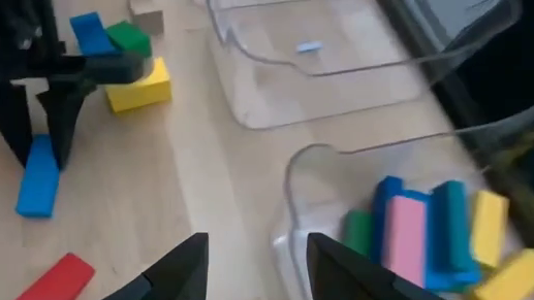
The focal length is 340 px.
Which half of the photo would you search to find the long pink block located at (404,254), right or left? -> right
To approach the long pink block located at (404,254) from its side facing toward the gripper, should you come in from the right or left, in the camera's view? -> left
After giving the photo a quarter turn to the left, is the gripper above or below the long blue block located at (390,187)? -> below
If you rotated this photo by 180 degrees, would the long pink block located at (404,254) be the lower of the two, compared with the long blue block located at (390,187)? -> no
